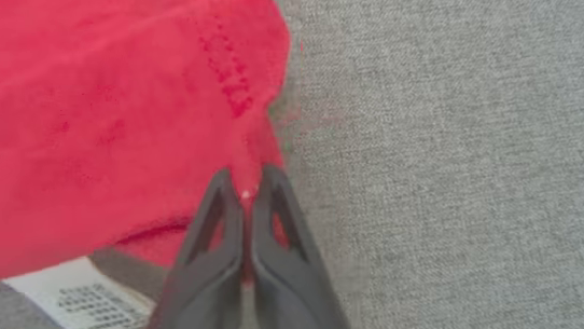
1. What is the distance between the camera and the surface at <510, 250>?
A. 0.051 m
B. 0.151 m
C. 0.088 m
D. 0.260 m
B.
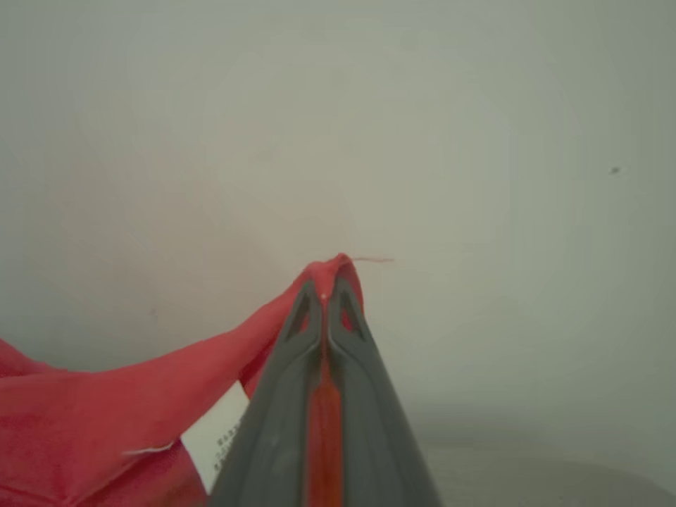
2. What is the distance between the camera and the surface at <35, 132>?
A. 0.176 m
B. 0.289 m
B.
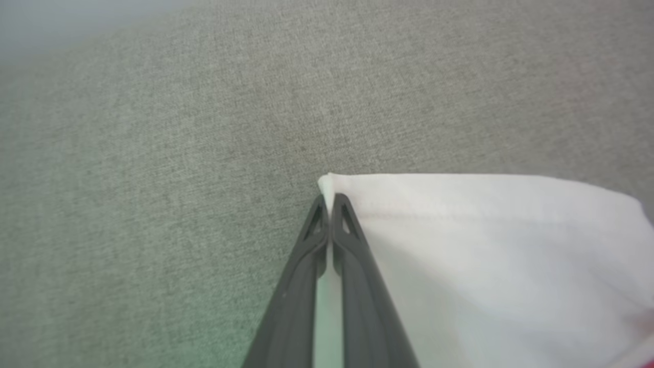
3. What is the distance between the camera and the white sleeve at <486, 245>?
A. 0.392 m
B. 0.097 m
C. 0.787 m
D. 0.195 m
B.
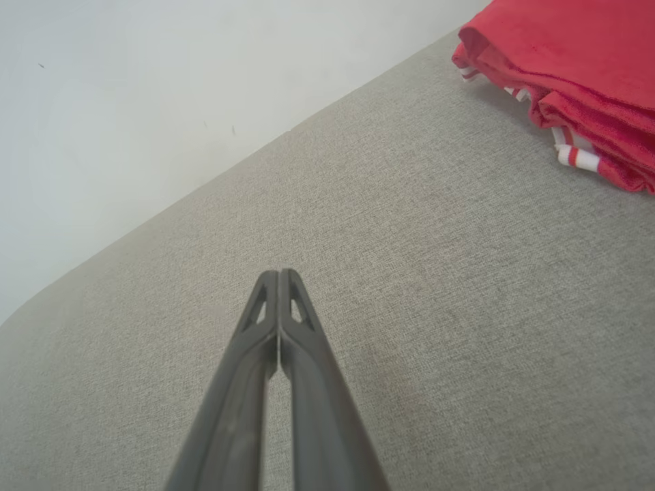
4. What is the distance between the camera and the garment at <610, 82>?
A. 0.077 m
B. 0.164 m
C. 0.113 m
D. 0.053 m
B.
